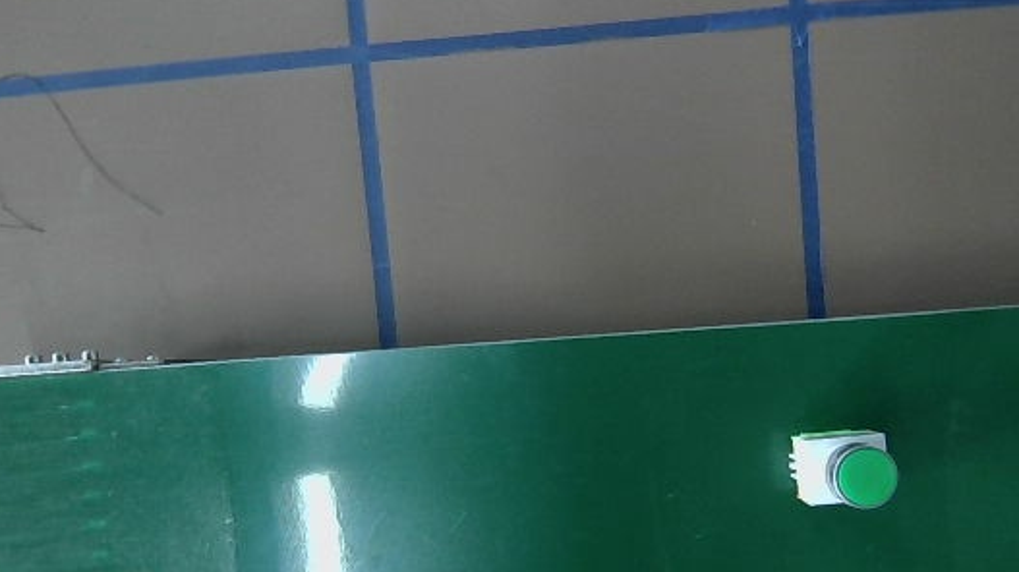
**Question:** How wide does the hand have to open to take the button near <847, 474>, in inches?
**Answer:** I'd say 1.0 inches.

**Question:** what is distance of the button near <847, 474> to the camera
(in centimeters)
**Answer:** Its depth is about 37.8 centimeters.

